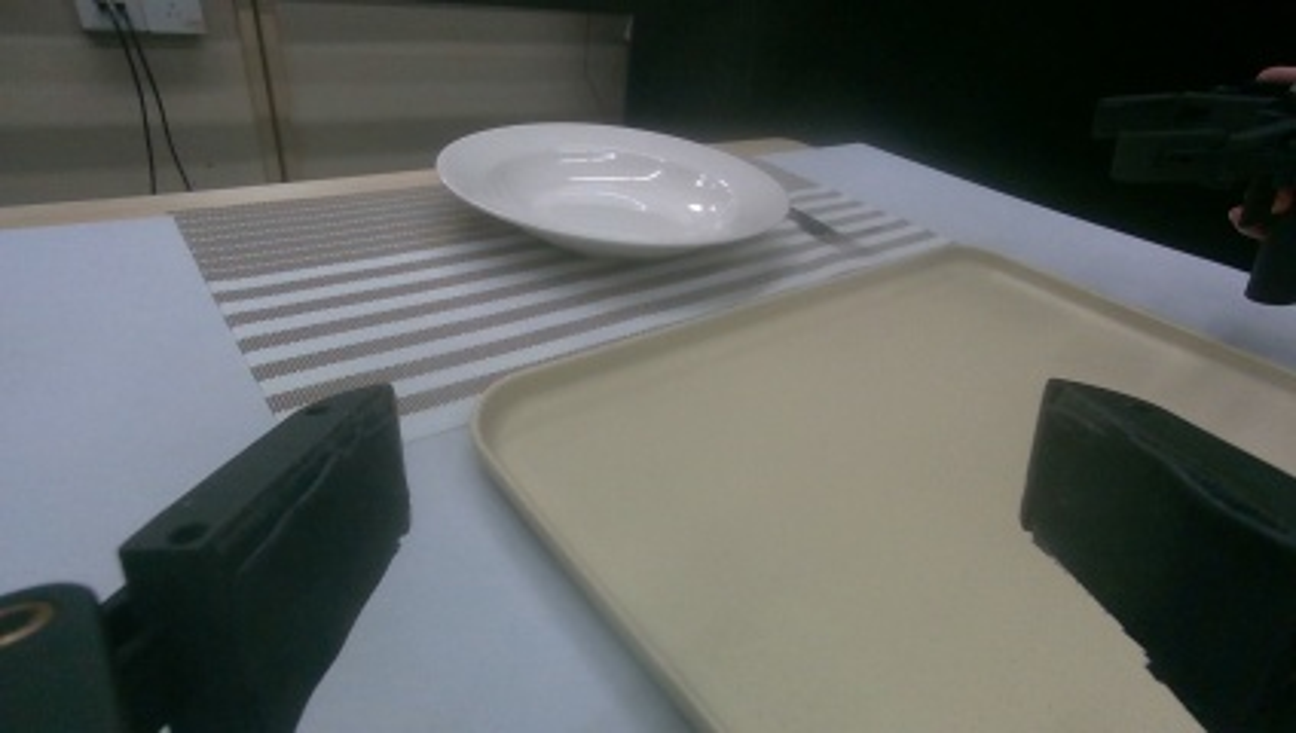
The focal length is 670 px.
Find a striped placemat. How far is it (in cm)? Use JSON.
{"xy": [374, 285], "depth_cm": 32.6}
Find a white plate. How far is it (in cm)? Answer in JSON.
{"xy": [622, 190], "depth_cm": 46.4}
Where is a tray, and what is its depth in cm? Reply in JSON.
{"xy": [759, 465], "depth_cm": 24.5}
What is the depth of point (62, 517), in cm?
19.2
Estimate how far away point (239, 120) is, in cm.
128.4
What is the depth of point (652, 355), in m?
0.293
